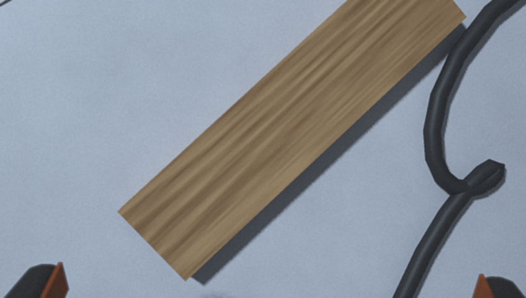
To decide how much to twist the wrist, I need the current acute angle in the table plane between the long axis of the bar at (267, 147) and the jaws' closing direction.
44 deg
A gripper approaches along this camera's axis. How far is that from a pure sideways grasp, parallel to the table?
82 deg
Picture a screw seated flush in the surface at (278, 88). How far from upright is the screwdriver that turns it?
0 deg
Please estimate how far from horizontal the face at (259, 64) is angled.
0 deg
